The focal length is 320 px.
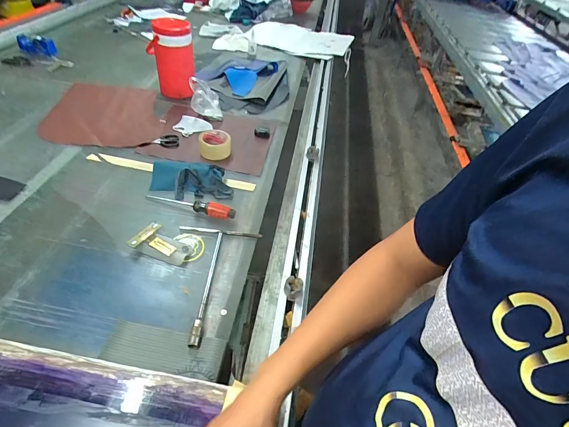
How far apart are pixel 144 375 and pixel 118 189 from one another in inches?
20.63

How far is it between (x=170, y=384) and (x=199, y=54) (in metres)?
2.022

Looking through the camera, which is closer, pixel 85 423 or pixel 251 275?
pixel 85 423

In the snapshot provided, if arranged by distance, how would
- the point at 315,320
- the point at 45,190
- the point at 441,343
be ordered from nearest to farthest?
the point at 441,343 → the point at 315,320 → the point at 45,190

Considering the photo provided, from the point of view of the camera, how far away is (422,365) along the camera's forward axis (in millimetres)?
261

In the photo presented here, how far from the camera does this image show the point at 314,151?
3.303 ft

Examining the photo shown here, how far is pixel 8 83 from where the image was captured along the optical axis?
1239 mm

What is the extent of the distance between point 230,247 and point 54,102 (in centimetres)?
98.5

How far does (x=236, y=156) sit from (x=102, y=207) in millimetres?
414

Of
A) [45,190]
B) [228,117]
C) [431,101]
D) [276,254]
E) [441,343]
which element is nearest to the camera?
[441,343]

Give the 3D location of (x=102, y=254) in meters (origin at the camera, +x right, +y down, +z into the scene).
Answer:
(-0.406, 0.090, 0.720)

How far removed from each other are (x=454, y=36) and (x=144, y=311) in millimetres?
2484

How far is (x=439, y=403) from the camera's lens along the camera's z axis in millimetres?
236

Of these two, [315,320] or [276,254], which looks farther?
[276,254]

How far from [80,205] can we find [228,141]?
459mm

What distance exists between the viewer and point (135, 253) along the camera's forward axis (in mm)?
726

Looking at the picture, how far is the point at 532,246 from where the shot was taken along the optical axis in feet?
0.638

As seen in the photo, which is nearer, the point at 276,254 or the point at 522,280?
the point at 522,280

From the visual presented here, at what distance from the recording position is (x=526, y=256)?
0.638 feet

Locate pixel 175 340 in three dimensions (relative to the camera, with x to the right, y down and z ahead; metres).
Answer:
(-0.201, 0.234, 0.599)

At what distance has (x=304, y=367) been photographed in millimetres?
391

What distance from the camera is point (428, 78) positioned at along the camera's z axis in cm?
235.3

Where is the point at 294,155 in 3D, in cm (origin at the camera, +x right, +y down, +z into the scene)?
(3.4, -20.1, 111.8)
